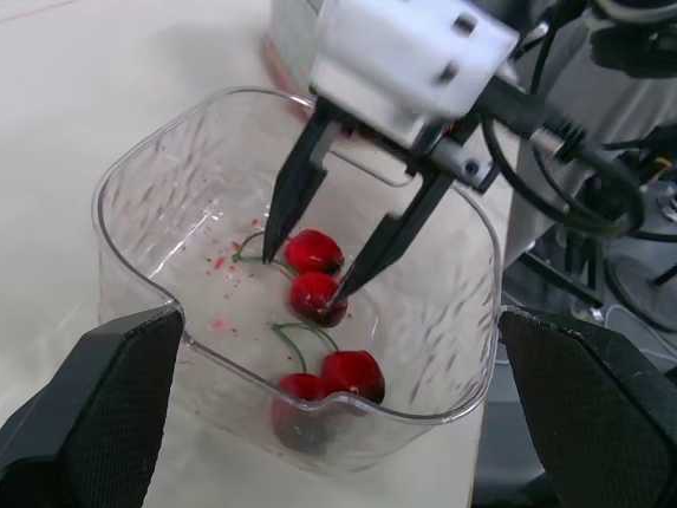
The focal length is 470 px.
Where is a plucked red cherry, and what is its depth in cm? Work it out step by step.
Pixel: (313, 251)
Edge pixels: (285, 251), (340, 251)
Apparent size = 340 - 285 = 55 px
True size ≈ 3.1 cm
Depth = focal length · true size / apparent size = 470 · 3.1 / 55 = 26.5 cm
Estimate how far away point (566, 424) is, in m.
0.08
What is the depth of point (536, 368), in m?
0.09
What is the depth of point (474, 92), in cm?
11.7
